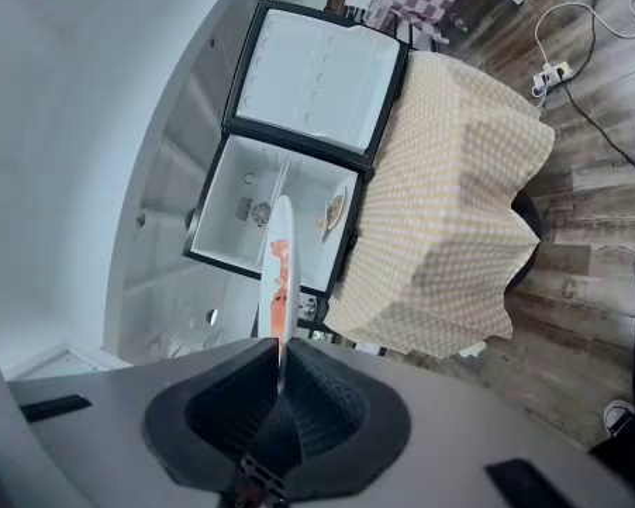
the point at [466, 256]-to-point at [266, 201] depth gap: 423 mm
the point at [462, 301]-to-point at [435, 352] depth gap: 175 mm
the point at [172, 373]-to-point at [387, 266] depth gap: 400 mm
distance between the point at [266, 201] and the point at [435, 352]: 758 mm
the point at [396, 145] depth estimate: 517 mm
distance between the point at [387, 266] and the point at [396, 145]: 320 mm
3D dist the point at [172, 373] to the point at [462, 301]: 496 mm
